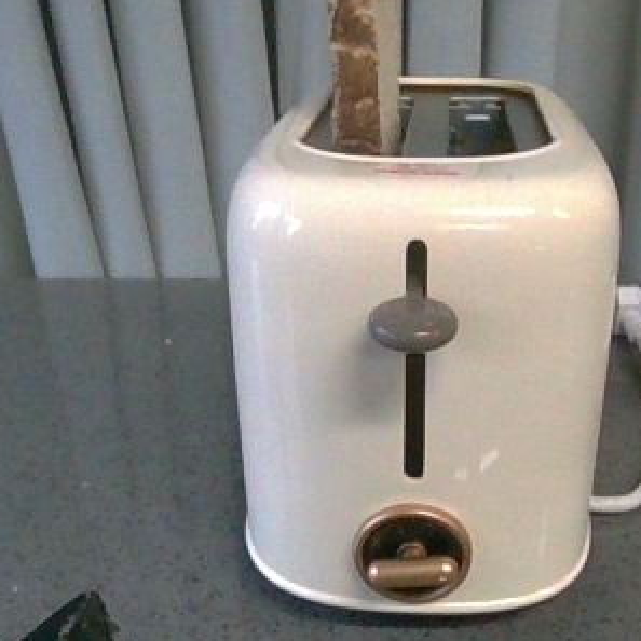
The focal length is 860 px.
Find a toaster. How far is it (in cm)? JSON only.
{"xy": [426, 288], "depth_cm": 24.7}
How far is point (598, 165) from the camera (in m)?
0.273
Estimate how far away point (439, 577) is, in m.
0.277
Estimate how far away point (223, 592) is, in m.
0.333
